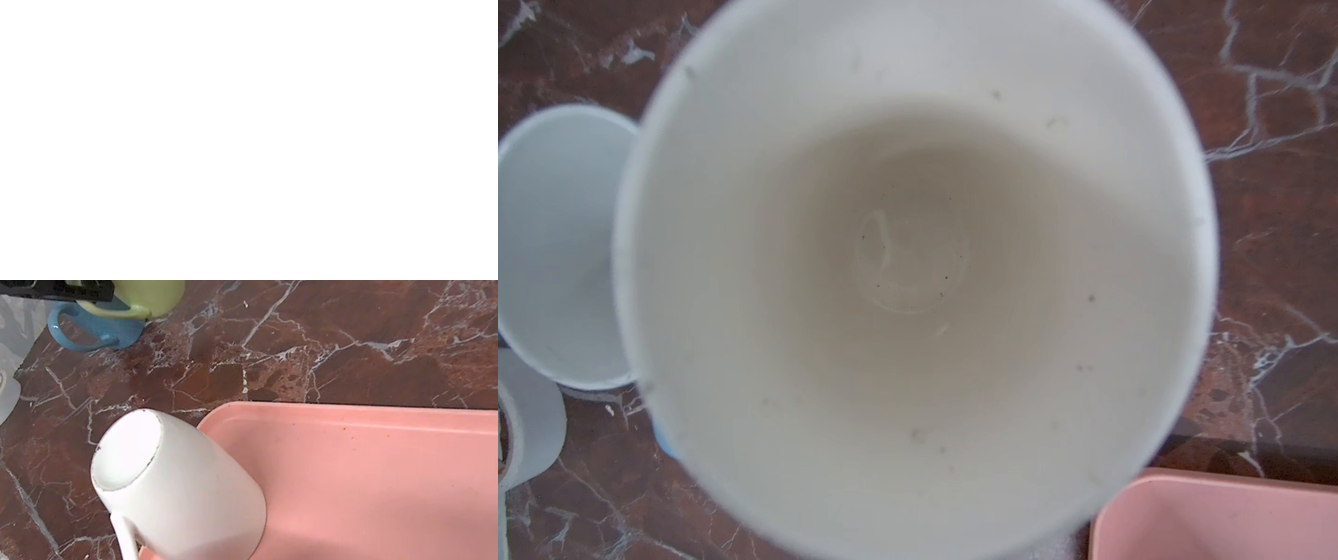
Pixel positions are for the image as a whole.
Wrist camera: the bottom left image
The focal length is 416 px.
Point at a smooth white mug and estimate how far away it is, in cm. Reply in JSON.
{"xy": [183, 497], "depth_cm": 23.5}
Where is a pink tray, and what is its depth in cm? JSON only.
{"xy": [470, 549], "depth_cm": 22.5}
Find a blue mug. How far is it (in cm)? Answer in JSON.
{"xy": [100, 331], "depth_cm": 47.1}
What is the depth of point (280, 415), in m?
0.330
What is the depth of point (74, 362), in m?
0.556
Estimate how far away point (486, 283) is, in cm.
30.3
